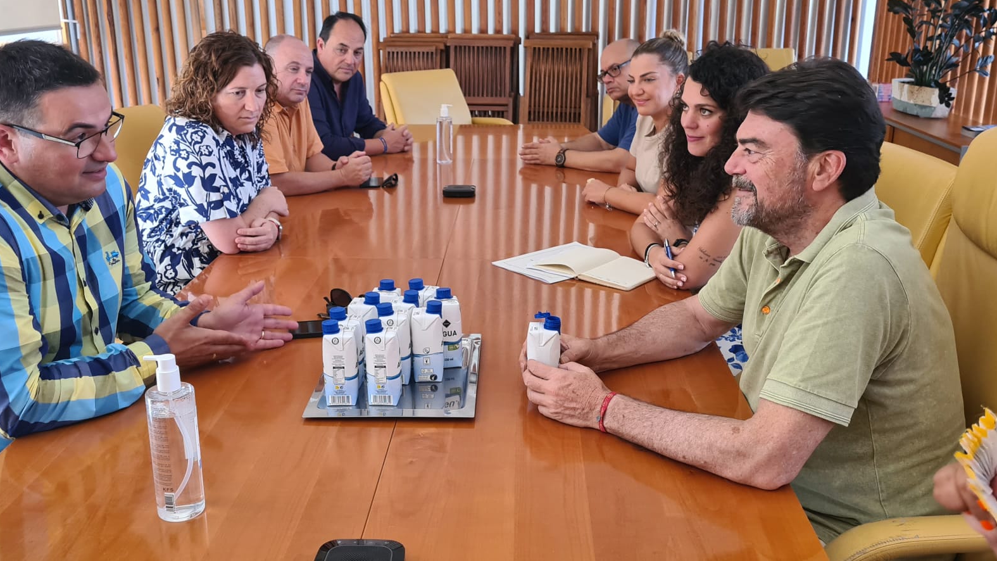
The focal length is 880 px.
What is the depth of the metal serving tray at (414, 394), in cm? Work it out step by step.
Edges: (320, 377), (478, 377)
Actual span ≈ 28.8 cm
Apparent span = 478 − 320 = 158 px
Depth = focal length × actual span ÷ apparent span = 880 × 28.8 ÷ 158 = 160.4 cm
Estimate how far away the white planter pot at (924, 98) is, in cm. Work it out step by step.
Edges: (891, 89), (950, 110)
Actual span ≈ 36.4 cm
Apparent span = √((950 − 891)² + (110 − 89)²) = 63 px
Depth = focal length × actual span ÷ apparent span = 880 × 36.4 ÷ 63 = 508.4 cm
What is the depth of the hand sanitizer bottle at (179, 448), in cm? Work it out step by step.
Edges: (165, 353), (182, 521)
Actual span ≈ 24.0 cm
Apparent span = √((182 − 165)² + (521 − 353)²) = 169 px
Depth = focal length × actual span ÷ apparent span = 880 × 24.0 ÷ 169 = 125.0 cm
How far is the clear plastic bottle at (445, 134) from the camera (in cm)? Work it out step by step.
Edges: (445, 103), (443, 164)
Actual span ≈ 27.4 cm
Apparent span = √((445 − 443)² + (164 − 103)²) = 61 px
Depth = focal length × actual span ÷ apparent span = 880 × 27.4 ÷ 61 = 395.3 cm
